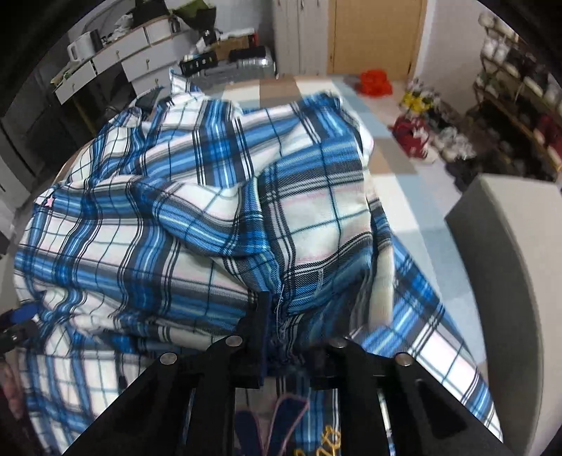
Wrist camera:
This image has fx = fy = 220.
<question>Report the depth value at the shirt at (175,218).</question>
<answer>~14.3 centimetres</answer>
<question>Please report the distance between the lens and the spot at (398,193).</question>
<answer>~19.2 centimetres</answer>
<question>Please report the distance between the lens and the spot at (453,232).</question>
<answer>~16.3 centimetres</answer>
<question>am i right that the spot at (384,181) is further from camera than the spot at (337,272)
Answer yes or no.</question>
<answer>Yes</answer>
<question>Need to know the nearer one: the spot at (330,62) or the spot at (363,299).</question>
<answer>The spot at (363,299)</answer>
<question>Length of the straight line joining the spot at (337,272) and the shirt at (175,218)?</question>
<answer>~11.8 centimetres</answer>
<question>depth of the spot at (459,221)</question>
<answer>~15.2 centimetres</answer>
